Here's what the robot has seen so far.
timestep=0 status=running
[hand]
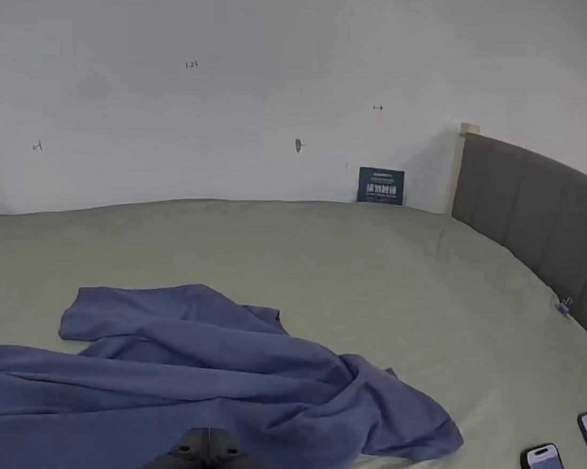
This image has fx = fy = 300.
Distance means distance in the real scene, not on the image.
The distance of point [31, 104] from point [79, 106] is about 22.9 cm.
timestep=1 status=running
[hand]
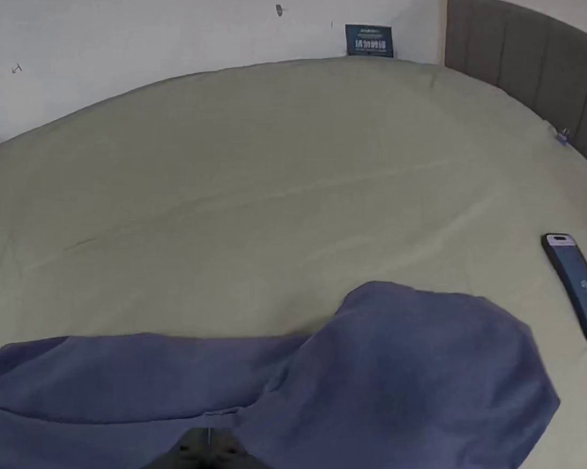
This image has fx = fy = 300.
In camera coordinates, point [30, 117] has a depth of 87.1 cm.
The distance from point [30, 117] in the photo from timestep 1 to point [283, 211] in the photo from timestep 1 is 123.2 cm.
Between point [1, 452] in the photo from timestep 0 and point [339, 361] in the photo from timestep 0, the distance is 39.7 cm.
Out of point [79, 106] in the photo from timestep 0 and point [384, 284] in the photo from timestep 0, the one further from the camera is point [79, 106] in the photo from timestep 0.
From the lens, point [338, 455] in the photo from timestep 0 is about 22.5 cm away.
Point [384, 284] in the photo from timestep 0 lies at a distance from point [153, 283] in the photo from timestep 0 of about 42.0 cm.
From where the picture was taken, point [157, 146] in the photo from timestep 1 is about 49.7 cm away.
